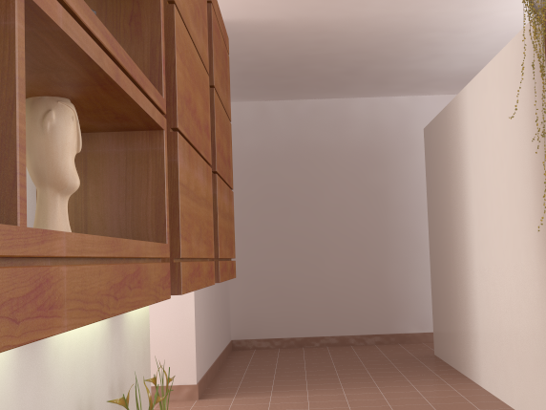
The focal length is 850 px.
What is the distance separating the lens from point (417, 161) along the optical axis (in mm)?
8558

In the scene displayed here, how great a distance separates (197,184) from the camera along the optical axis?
2.62m

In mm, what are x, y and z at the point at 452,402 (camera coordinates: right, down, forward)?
(1064, 1168, 4983)

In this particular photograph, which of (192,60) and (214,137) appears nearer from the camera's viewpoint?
(192,60)

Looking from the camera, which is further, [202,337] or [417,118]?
[417,118]

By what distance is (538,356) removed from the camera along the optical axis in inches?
164

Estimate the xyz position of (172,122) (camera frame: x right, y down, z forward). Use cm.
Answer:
(-26, -22, 222)

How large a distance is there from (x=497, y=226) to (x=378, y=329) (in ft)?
12.2

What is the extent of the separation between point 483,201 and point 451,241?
3.91 feet

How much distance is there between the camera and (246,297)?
8516mm

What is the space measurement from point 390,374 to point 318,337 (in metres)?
2.21

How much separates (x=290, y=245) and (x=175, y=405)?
3.42 m

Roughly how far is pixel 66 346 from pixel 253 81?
5463mm

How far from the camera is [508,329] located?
4759 mm

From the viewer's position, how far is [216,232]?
3.30m

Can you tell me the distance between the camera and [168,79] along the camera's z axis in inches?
87.8

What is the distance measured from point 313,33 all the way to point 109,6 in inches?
166

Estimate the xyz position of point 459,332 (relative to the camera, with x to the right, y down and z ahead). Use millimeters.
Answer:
(1376, 936, 6207)

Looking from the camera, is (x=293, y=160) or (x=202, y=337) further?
(x=293, y=160)

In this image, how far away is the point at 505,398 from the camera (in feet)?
16.0

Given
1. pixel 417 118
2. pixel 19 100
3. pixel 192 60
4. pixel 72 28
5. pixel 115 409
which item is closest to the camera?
pixel 19 100

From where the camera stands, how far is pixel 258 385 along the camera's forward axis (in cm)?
601

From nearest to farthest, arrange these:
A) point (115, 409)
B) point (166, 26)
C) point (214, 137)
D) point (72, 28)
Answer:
point (72, 28)
point (166, 26)
point (115, 409)
point (214, 137)
